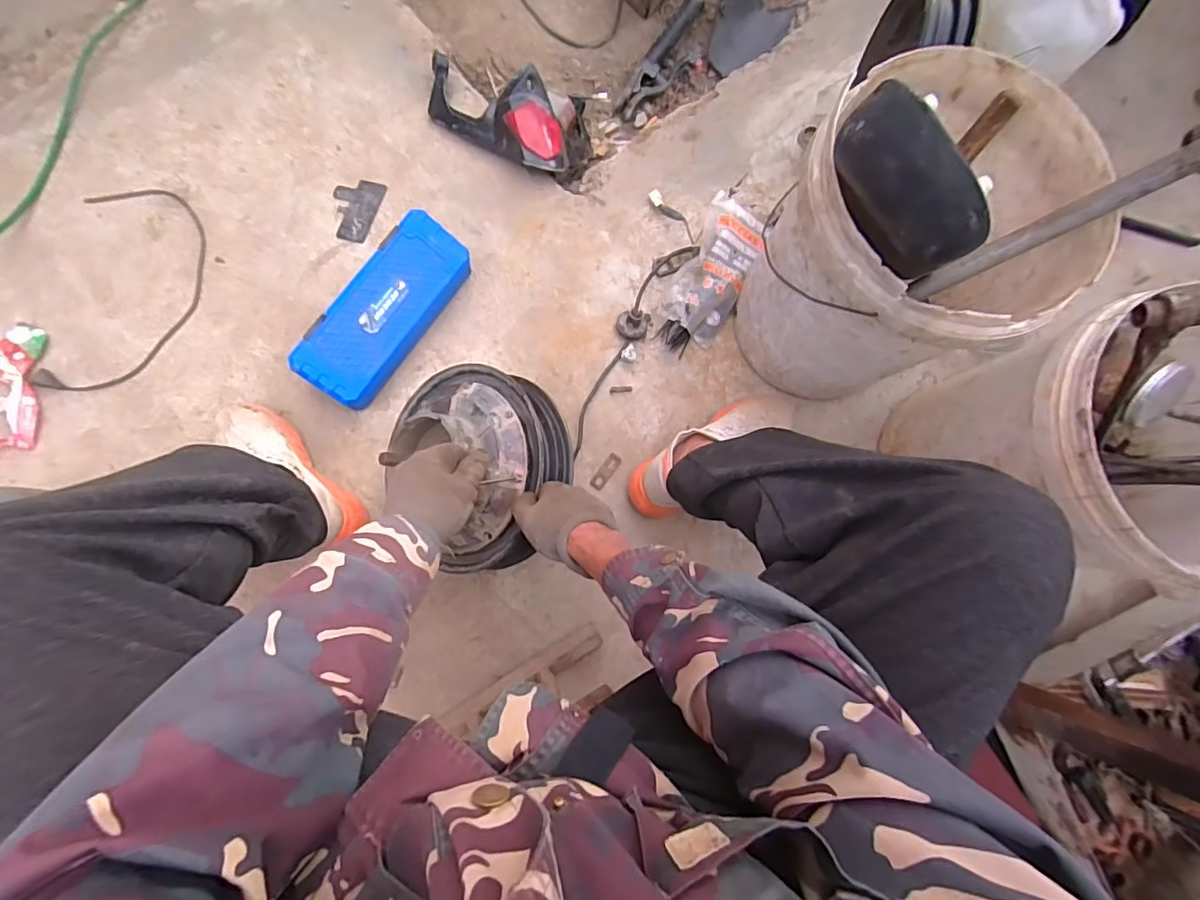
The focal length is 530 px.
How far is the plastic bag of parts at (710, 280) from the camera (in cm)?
86.5
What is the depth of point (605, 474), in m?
0.839
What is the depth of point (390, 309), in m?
0.795
